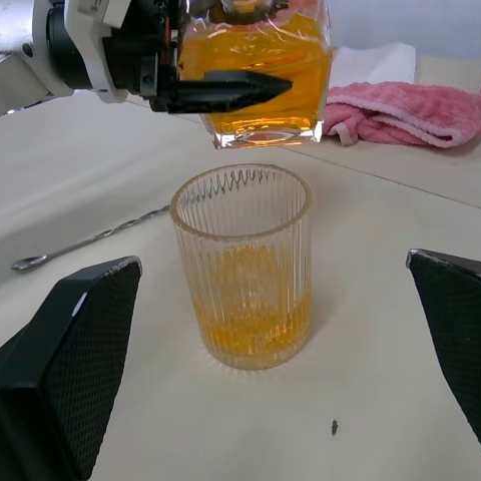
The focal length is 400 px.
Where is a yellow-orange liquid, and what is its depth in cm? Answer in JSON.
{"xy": [254, 323], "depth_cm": 19.5}
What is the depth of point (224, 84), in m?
0.205
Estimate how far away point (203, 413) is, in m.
0.201
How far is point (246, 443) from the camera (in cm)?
18.7
